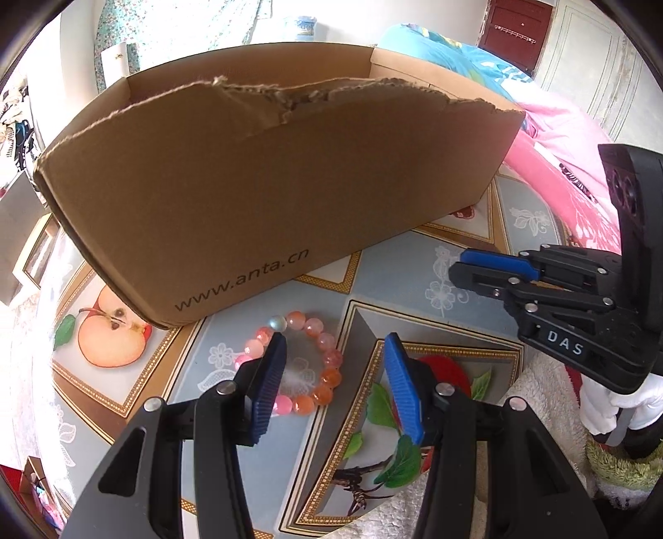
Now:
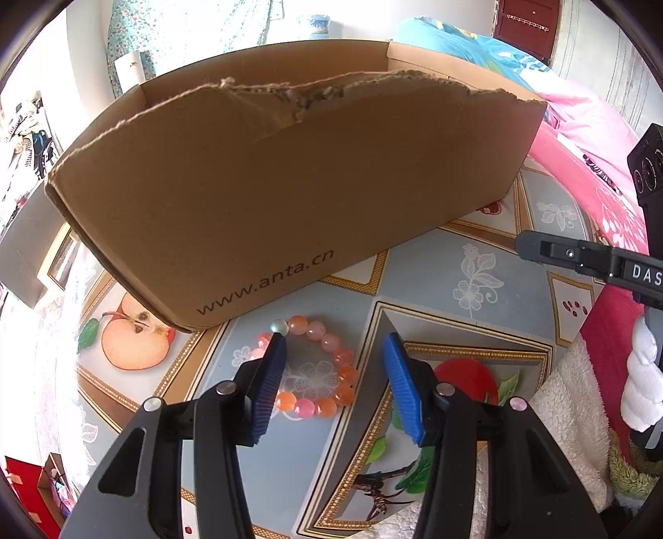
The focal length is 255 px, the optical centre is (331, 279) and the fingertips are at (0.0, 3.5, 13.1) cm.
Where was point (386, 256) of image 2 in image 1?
[360, 257]
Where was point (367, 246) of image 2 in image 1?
[342, 247]
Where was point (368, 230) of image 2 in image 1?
[343, 230]
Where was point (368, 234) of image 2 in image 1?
[343, 235]
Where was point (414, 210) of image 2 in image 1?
[389, 213]
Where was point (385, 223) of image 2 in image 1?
[361, 224]
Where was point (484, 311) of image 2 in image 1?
[455, 311]
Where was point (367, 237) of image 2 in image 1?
[343, 237]
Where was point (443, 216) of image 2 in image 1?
[417, 219]
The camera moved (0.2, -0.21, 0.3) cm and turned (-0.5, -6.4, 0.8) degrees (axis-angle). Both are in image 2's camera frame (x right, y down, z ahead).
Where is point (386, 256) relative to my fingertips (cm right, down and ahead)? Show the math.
Same point in image 1: (360, 257)
Lens distortion: small
Corrected for the turn = (360, 257) rotated by (0.5, 6.4, -0.8) degrees = (389, 254)
Parallax in x = 389 - 386 = 3 px, too small to triangulate
Depth ≈ 16.4 cm
Right of the camera = (x - centre x) × depth / focal length = (386 - 331) × 16.4 / 255 = 3.5 cm
Down from the camera = (y - centre y) × depth / focal length = (256 - 279) × 16.4 / 255 = -1.5 cm
Offset = (right, down, depth) - fingertips = (3.5, -1.5, 16.4) - (0.0, 3.5, 13.1) = (3.5, -5.0, 3.3) cm
If I closed now, would that point be between the fingertips? no
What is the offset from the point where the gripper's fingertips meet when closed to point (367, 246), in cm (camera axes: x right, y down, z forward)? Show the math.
Same point in image 1: (342, 247)
Lens distortion: small
Corrected for the turn = (342, 247) rotated by (0.5, 6.4, -0.8) degrees = (370, 244)
Parallax in x = 370 - 367 = 3 px, too small to triangulate
Depth ≈ 15.0 cm
Right of the camera = (x - centre x) × depth / focal length = (367 - 331) × 15.0 / 255 = 2.1 cm
Down from the camera = (y - centre y) × depth / focal length = (246 - 279) × 15.0 / 255 = -1.9 cm
Offset = (right, down, depth) - fingertips = (2.1, -1.9, 15.0) - (0.0, 3.5, 13.1) = (2.1, -5.4, 1.9) cm
If I closed now, would that point be between the fingertips? no
